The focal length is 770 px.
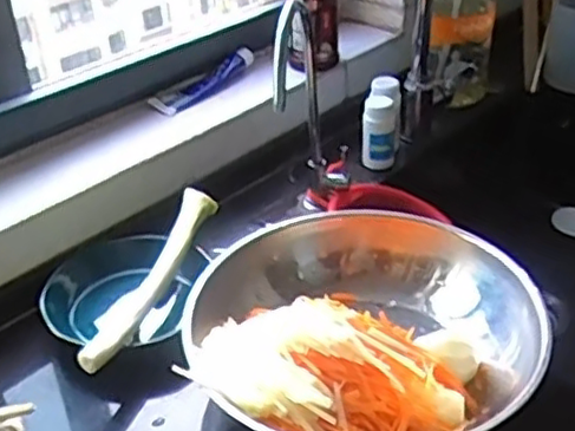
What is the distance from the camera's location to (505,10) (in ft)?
4.105

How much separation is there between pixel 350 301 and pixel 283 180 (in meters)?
0.261

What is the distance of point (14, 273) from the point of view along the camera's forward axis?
2.590ft

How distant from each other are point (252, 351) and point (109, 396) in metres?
0.156

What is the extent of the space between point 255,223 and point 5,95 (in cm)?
33.0

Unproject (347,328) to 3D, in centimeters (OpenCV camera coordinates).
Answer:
(4.9, 9.1, 61.8)

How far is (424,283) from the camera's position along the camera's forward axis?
0.758 m

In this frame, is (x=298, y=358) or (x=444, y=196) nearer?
(x=298, y=358)

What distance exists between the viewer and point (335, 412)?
1.899 feet

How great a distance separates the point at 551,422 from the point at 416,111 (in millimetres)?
548

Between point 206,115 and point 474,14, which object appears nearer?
point 206,115

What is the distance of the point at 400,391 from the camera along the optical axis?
60.9 cm

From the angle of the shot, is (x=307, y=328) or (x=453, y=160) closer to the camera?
(x=307, y=328)

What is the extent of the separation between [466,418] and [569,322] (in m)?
0.487

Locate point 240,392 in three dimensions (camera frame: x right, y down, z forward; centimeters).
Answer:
(-3.6, 13.5, 58.7)

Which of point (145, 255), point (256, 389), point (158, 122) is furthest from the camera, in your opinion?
point (158, 122)

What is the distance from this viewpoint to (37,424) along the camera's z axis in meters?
0.675

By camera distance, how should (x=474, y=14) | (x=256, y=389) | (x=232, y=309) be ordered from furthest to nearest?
(x=474, y=14), (x=232, y=309), (x=256, y=389)

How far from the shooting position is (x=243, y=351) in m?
0.622

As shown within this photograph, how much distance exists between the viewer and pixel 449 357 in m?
0.661

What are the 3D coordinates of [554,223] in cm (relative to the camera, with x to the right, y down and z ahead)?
(42.6, 1.3, 121.5)

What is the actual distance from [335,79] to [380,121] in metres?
0.135

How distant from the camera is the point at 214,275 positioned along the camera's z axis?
73.0 cm
